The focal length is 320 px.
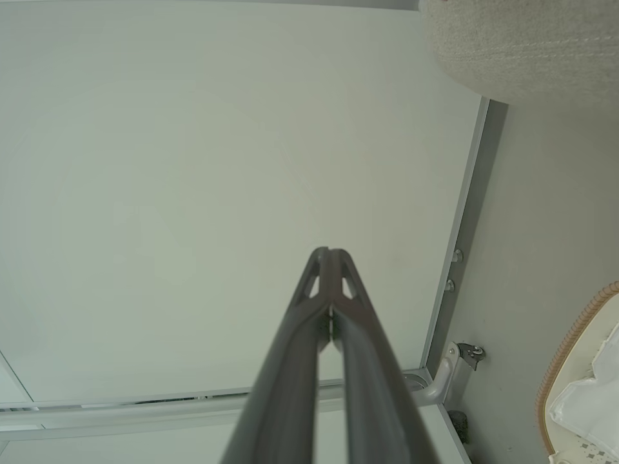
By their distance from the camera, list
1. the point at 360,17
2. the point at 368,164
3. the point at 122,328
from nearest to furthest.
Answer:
the point at 360,17 → the point at 368,164 → the point at 122,328

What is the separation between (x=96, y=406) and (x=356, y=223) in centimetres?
96.4

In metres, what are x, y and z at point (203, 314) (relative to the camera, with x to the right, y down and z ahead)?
(-0.278, 0.218, 0.817)

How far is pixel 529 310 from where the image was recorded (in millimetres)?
638

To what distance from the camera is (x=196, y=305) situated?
2.639ft

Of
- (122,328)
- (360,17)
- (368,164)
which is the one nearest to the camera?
(360,17)

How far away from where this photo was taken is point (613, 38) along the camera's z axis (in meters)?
0.15

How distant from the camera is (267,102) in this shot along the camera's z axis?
2.085 feet

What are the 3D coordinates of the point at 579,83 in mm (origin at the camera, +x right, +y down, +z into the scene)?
(173, -96, 194)

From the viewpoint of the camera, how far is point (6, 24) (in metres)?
0.54

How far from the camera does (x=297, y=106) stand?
0.64 m

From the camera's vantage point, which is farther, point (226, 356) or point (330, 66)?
point (226, 356)

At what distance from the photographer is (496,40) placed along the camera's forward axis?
24.6cm

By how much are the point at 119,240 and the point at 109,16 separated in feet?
1.41

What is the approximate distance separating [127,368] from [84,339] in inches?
5.90

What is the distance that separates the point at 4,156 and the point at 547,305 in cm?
111.4

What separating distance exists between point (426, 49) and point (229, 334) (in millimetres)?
803

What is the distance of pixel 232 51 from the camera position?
0.60m

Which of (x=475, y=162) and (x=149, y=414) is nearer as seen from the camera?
(x=475, y=162)

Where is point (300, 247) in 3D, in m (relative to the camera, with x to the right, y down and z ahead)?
(-0.020, 0.039, 0.766)

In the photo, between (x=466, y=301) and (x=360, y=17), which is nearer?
(x=360, y=17)

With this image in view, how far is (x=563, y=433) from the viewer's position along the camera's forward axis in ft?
1.26

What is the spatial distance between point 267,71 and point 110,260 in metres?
0.55
